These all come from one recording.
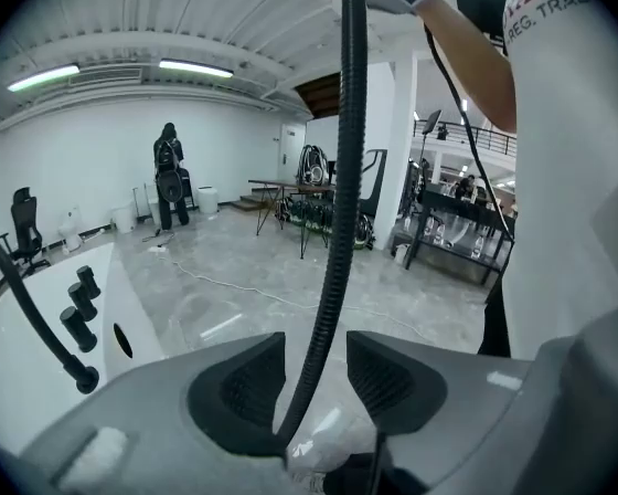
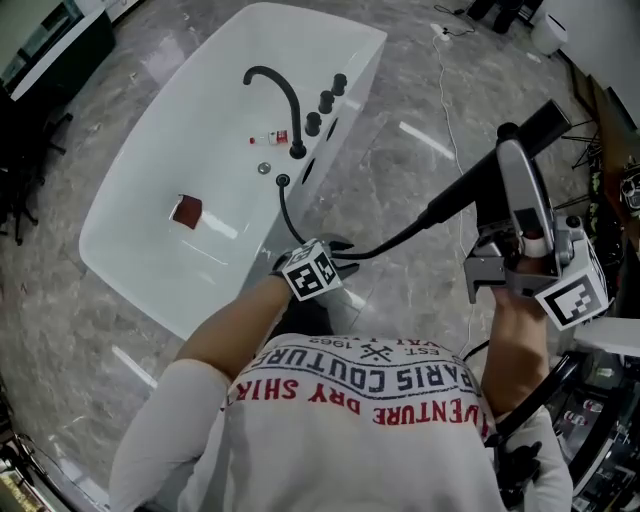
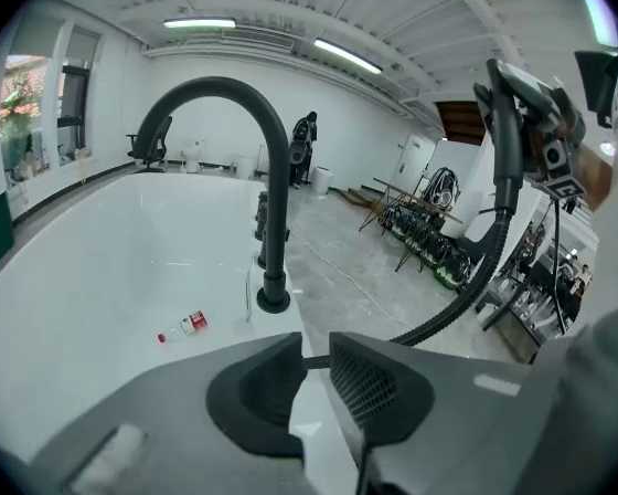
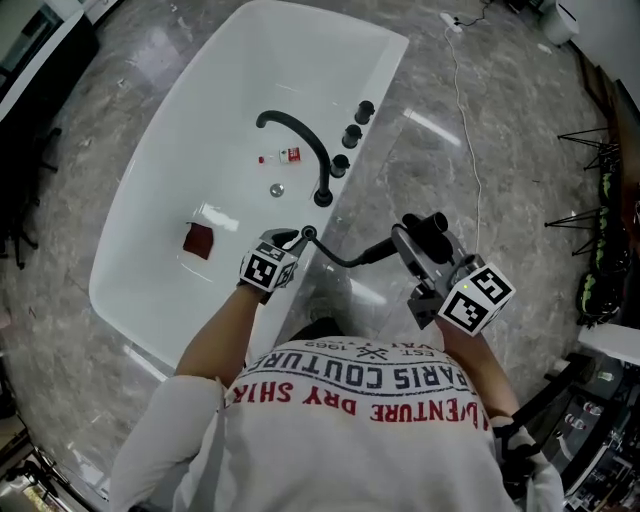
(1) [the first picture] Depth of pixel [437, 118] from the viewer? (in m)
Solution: 1.64
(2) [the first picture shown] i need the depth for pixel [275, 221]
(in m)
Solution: 2.97
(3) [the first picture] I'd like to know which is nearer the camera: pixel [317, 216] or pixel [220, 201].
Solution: pixel [317, 216]
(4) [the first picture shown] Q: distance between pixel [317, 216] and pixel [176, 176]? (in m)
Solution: 2.28
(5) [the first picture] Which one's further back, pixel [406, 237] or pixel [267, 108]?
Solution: pixel [267, 108]
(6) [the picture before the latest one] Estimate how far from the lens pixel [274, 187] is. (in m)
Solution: 0.18
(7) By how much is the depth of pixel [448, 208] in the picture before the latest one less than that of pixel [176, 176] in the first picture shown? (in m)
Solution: 0.70
